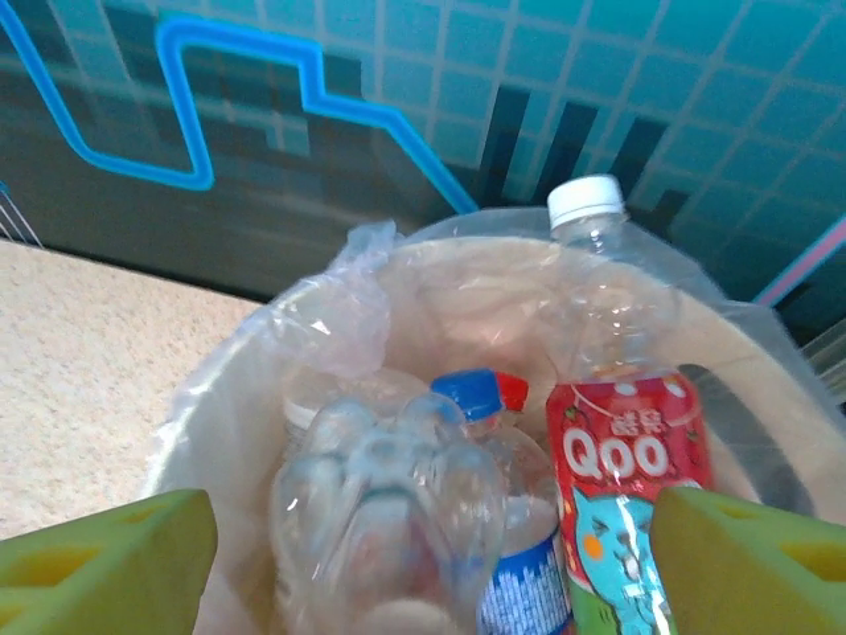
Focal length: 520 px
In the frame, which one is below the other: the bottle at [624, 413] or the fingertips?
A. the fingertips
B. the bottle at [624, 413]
A
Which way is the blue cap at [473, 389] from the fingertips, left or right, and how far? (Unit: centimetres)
Right: 2.0 cm
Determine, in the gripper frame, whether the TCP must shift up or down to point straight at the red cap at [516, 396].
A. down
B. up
A
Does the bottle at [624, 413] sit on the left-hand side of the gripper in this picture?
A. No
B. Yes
A
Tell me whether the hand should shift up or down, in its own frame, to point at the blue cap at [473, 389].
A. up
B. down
B
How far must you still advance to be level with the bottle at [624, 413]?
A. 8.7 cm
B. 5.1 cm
A
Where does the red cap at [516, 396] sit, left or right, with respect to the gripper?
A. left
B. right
B
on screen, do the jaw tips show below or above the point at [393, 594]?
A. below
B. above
B
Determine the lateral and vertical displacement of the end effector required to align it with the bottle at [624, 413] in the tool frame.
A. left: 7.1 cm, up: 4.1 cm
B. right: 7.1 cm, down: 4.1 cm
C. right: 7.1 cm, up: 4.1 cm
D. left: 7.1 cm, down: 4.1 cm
B
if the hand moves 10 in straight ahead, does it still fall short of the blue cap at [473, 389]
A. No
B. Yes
A
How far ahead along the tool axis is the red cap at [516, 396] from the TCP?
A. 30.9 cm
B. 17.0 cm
B
